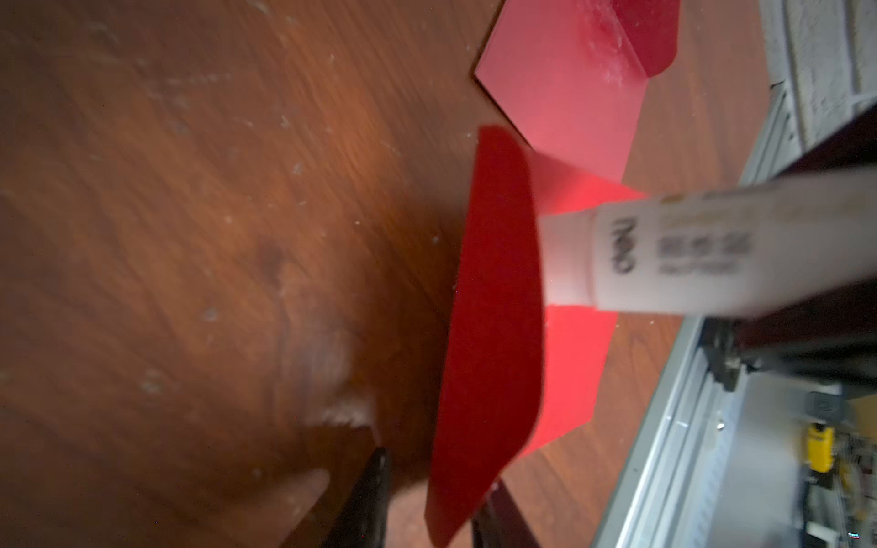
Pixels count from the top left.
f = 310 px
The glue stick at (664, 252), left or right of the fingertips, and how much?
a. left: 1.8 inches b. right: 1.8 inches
b
